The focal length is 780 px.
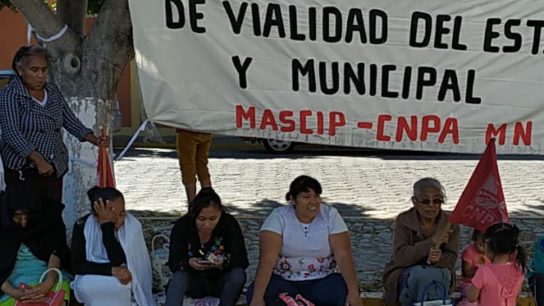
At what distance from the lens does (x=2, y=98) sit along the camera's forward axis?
4.92 m

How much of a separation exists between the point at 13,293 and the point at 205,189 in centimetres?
125

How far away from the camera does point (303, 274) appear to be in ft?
15.6

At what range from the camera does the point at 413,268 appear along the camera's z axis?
4.81 m

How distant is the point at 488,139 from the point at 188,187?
350 centimetres

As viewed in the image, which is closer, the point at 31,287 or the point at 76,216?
the point at 31,287

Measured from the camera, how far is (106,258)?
4848mm

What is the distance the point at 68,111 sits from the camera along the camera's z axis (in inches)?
206

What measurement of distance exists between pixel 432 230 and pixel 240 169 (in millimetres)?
7789

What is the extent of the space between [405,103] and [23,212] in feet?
7.96

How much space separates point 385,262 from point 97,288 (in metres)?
2.56

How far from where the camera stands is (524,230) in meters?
7.31

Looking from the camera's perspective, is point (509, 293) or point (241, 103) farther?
point (241, 103)

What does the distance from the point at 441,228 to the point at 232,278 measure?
1.35 metres

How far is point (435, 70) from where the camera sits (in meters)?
4.85

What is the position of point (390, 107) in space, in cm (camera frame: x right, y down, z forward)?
(75, -29, 490)

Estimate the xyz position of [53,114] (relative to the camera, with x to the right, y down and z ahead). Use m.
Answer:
(-1.35, -0.24, 5.09)

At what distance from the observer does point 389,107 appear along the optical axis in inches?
193

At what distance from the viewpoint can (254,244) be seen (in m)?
7.03

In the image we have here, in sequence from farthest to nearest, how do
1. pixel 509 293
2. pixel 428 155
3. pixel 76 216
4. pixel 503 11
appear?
pixel 428 155, pixel 76 216, pixel 503 11, pixel 509 293

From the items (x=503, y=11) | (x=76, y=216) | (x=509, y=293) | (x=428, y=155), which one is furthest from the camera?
(x=428, y=155)

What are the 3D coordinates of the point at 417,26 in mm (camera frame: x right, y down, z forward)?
(907, -792, 4821)

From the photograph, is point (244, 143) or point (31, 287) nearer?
point (31, 287)
